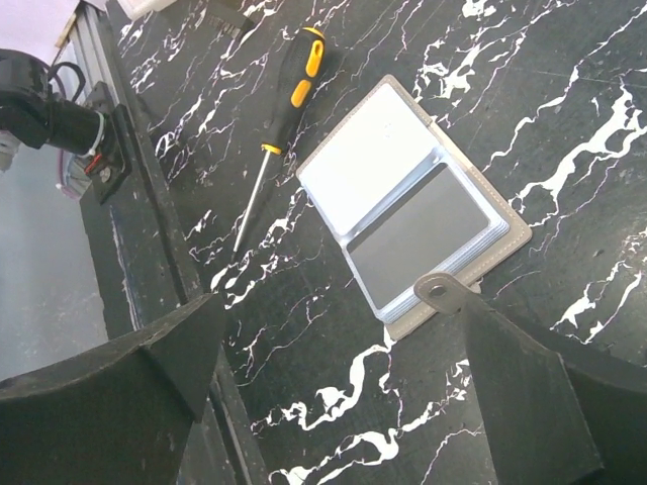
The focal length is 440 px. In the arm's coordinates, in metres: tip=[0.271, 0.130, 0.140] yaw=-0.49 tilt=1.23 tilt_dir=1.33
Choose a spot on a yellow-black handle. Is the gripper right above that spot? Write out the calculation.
Yellow-black handle: pixel (303, 58)
Spot straight below the gripper: (467, 331)
Offset right in the image ≈ -0.104 m
Offset up in the image ≈ 0.216 m
Image right, in the arm's axes = (cos(yaw), sin(yaw)) = (cos(-0.49), sin(-0.49)) = (0.882, -0.471)
Image up, in the arm's axes = (-sin(yaw), cos(yaw)) = (0.471, 0.882)
Move = offset right × image right + offset up × image up = -0.104 × (0.882, -0.471) + 0.216 × (0.471, 0.882) = (0.010, 0.239) m
Goal = tip + move = (0.271, 0.130) + (0.010, 0.239) = (0.281, 0.369) m
Length of the move = √(0.010² + 0.239²) = 0.239 m
Lined up (within 0.02 m)? 0.239 ≥ 0.02, so no
